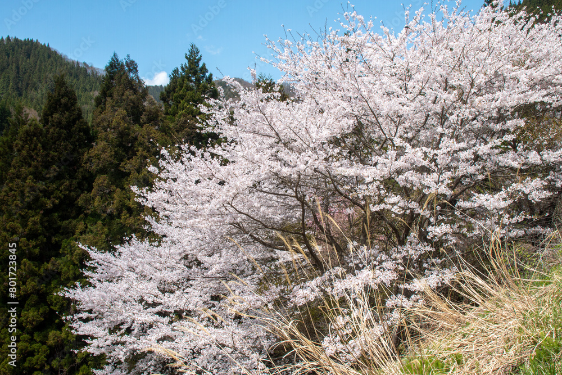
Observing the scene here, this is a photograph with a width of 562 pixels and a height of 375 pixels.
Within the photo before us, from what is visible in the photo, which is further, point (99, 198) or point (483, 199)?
point (99, 198)

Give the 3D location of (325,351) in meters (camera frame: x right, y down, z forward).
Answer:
(0.27, 1.01, 1.87)

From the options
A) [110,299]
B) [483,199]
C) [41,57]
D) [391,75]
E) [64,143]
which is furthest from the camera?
[41,57]

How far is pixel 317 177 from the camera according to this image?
4.12 m

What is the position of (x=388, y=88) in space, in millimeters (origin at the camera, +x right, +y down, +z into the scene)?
(1378, -1266, 3898)

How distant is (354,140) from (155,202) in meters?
3.59

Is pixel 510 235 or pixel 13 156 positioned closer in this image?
pixel 510 235

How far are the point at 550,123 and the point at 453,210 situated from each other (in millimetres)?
1834

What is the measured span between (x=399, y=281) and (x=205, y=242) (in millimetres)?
2833

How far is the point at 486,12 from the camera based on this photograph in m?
4.45

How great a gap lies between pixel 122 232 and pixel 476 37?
12.3 metres

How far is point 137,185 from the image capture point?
40.0 ft

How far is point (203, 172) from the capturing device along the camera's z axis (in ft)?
13.5

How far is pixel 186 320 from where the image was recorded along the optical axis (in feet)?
15.2

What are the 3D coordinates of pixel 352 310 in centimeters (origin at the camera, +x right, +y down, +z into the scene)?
(43, 75, 186)

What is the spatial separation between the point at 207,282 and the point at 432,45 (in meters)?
4.57

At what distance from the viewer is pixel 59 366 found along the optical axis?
33.3ft

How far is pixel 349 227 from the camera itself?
5246mm

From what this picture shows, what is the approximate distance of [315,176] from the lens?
13.6 ft

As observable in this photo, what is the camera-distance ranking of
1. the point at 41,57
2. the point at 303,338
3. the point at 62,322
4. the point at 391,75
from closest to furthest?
the point at 303,338 < the point at 391,75 < the point at 62,322 < the point at 41,57

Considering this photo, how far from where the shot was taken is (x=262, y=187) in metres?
4.44

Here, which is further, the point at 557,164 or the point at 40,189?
the point at 40,189

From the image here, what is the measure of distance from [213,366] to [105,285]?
307 cm
